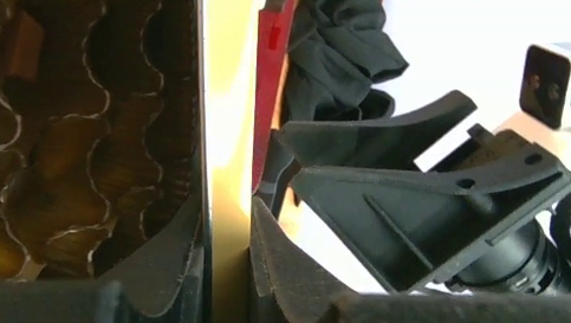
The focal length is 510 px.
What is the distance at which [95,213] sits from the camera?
0.196 metres

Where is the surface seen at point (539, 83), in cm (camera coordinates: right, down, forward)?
(14.5, -4.5, 30.7)

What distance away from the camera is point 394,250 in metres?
0.267

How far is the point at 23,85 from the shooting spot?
0.526 feet

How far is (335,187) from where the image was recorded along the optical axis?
251mm

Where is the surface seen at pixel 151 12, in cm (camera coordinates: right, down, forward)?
(-5.9, -6.5, 21.6)

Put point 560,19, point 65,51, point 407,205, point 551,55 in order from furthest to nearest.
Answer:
point 560,19 > point 551,55 > point 407,205 > point 65,51

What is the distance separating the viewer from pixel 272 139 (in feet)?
1.724

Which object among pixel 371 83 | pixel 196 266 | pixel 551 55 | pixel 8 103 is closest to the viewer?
pixel 196 266

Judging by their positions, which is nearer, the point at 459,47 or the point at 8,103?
the point at 8,103

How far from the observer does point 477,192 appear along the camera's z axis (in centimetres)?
25.0

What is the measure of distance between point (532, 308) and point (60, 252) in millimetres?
172

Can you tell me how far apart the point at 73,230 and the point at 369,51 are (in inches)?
20.37

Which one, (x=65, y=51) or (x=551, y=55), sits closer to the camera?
(x=65, y=51)

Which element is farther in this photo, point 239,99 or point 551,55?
point 551,55

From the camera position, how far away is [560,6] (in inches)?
33.89

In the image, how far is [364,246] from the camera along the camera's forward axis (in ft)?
0.868

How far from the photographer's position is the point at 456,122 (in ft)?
1.072

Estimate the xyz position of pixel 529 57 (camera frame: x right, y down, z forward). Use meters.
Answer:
(0.142, -0.062, 0.314)

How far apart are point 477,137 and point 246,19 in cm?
26.0

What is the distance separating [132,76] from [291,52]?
1.308 feet

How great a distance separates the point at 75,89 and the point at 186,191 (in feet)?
0.348

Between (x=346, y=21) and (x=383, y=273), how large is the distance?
41.2 centimetres
